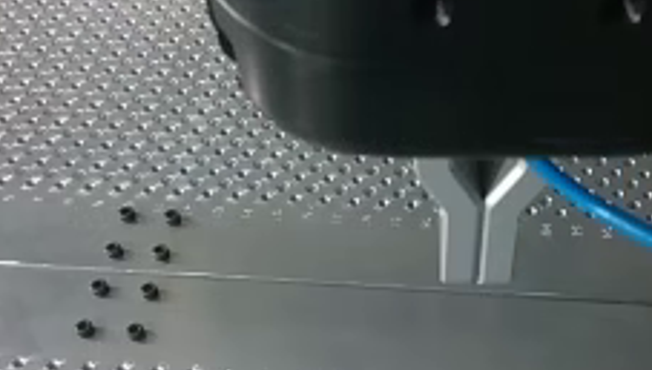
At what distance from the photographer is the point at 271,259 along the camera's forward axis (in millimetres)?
561

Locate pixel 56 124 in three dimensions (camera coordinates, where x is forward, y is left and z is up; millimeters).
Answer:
(658, 194, 43)

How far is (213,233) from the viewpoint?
22.79 inches

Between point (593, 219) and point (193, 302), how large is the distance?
26.4cm

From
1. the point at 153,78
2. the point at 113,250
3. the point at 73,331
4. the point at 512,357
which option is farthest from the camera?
the point at 153,78

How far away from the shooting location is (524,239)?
55.9 centimetres

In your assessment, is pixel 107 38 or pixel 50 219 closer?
pixel 50 219

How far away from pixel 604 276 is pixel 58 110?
408 millimetres

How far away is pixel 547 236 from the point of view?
1.836ft

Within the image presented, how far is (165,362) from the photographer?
1.684ft

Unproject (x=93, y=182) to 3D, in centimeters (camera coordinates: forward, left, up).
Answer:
(61.6, 15.8, 0.1)

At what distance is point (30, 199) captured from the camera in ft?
1.995

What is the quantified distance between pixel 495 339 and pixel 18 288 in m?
0.294

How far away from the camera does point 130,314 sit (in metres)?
0.538

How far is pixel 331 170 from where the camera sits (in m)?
0.611

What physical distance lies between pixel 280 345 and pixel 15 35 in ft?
1.221

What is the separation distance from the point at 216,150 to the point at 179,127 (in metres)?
0.038

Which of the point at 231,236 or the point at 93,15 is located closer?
the point at 231,236

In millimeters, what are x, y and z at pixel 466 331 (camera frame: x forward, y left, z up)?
(514, -84, -88)

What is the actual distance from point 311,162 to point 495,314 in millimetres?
176

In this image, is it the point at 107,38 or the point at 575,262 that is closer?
the point at 575,262

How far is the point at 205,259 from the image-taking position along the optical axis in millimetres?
564

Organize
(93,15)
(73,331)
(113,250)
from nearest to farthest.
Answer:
(73,331) → (113,250) → (93,15)
